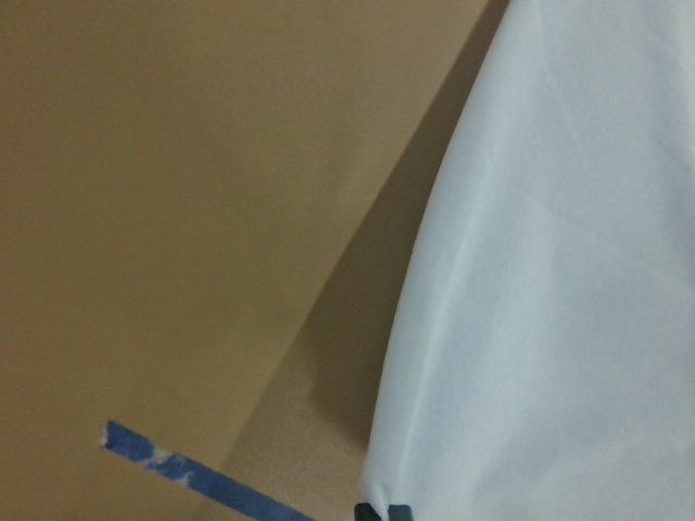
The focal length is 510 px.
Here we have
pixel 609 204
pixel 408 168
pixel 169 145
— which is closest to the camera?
pixel 169 145

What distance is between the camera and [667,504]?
0.765 ft

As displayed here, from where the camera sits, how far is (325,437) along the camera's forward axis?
7.88 inches

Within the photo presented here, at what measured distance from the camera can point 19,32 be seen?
16.5cm

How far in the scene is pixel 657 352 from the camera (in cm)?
23.1

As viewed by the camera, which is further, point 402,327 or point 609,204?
point 609,204

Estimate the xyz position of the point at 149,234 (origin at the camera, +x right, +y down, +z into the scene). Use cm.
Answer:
(-7.1, -1.0, 18.0)

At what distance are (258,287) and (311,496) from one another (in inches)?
3.41

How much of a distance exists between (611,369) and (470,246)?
8.9cm

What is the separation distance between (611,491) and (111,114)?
10.05 inches

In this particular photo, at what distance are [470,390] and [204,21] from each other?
0.168 meters

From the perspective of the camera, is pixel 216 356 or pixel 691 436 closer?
pixel 216 356

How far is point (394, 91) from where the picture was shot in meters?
0.196

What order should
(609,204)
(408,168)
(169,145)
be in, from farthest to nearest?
(609,204)
(408,168)
(169,145)

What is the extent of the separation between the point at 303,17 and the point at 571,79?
11.4cm

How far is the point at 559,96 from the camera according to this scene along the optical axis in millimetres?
212

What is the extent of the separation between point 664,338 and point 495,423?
0.097 meters

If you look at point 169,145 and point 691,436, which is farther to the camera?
point 691,436

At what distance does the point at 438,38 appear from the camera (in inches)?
7.78

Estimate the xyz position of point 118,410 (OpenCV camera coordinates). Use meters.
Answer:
(-0.083, 0.053, 0.182)

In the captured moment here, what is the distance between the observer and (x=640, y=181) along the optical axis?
0.732 ft

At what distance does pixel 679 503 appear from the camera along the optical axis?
0.235 meters

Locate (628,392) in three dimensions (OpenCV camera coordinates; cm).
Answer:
(12.6, 5.8, 22.7)
